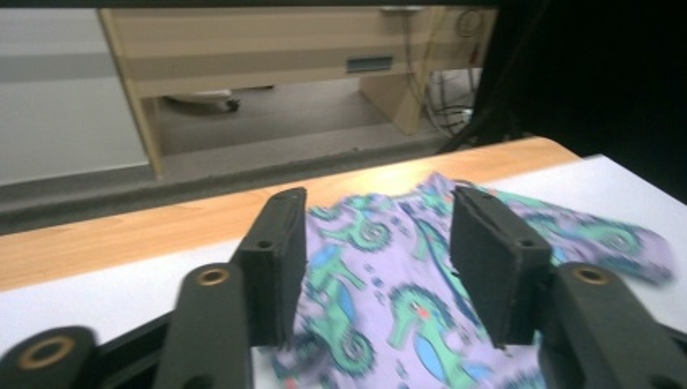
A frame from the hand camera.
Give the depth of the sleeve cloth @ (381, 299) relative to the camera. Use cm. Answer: The camera is 30.9 centimeters from the sleeve cloth @ (381, 299).
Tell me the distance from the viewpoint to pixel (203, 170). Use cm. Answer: Roughly 137.0 centimeters from the viewpoint.
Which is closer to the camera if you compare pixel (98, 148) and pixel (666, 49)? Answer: That's pixel (666, 49).
